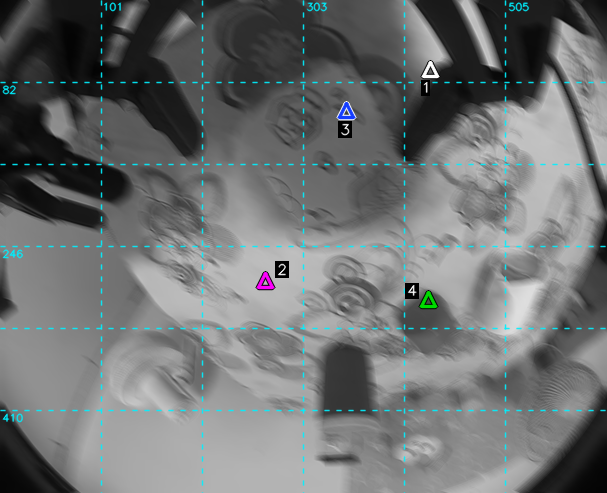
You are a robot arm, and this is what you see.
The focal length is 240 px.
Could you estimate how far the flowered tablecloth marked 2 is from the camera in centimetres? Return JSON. {"value_cm": 21}
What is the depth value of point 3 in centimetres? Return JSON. {"value_cm": 8}
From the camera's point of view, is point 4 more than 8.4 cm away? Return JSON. {"value": true}
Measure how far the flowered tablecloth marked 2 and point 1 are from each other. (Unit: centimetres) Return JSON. {"value_cm": 21}
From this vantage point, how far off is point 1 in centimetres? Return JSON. {"value_cm": 10}
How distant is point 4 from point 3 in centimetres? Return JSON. {"value_cm": 19}
